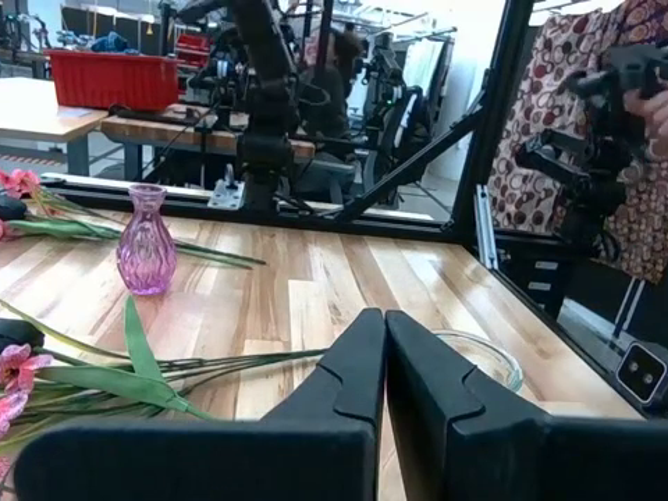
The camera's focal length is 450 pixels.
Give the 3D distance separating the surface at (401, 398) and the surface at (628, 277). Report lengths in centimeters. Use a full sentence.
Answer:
The segment joining the surface at (401, 398) and the surface at (628, 277) has a length of 292.4 centimetres.
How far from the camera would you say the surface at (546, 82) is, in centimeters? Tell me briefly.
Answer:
The surface at (546, 82) is at a depth of 335.8 centimetres.
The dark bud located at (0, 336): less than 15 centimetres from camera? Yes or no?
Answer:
no
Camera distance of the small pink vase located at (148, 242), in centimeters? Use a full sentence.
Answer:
The small pink vase located at (148, 242) has a depth from the camera of 47.1 centimetres.
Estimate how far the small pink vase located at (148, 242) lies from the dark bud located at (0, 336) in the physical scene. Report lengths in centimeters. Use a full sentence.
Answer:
The dark bud located at (0, 336) and the small pink vase located at (148, 242) are 17.9 centimetres apart.
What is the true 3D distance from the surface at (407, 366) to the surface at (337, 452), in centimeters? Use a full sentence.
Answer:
As the crow flies, the surface at (407, 366) to the surface at (337, 452) is 4.6 centimetres.
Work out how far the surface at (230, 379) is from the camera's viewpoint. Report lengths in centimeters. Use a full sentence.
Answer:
The estimated depth of the surface at (230, 379) from the camera is 37.7 centimetres.
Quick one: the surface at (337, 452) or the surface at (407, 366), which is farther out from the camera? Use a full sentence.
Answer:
Of the pair the surface at (407, 366) and the surface at (337, 452), the one farther out is the surface at (407, 366).
